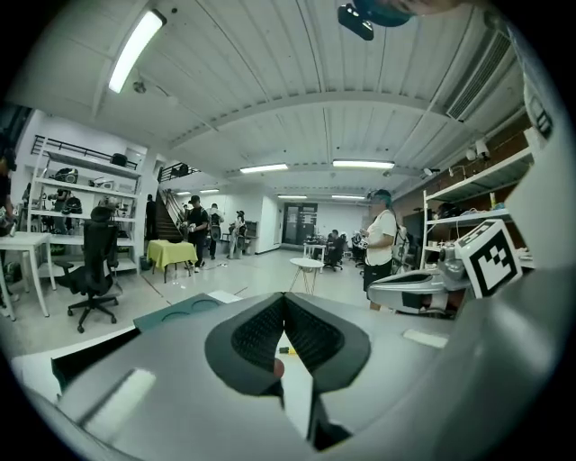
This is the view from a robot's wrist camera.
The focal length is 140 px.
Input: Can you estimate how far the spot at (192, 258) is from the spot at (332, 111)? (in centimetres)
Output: ~341.9 centimetres
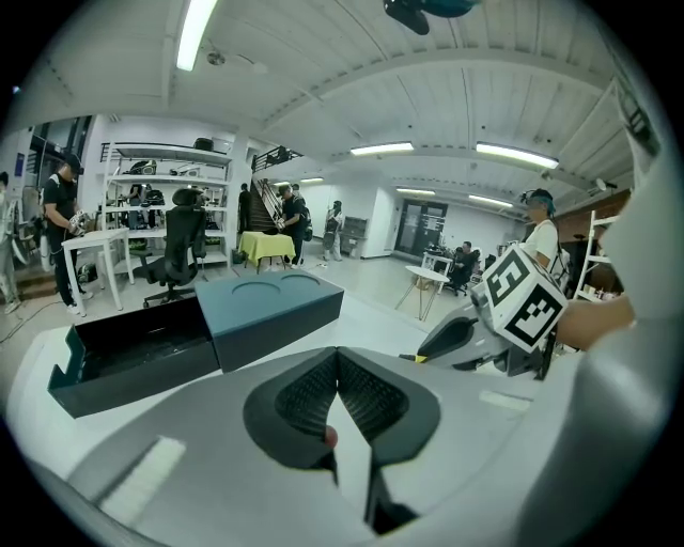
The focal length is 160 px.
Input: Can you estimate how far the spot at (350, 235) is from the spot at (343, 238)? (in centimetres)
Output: ~24.1 centimetres
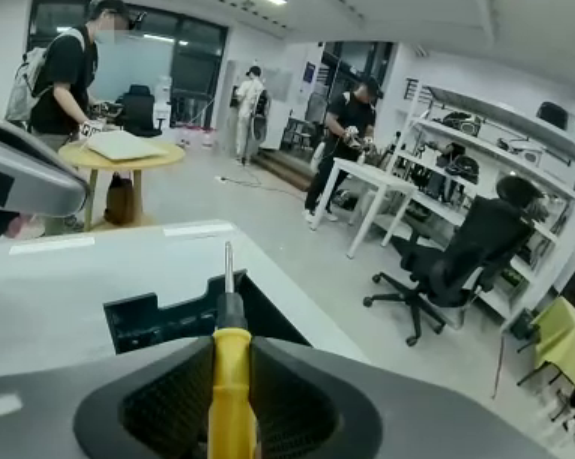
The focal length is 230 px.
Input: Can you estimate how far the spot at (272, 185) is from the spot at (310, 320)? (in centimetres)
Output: ~317.6 centimetres
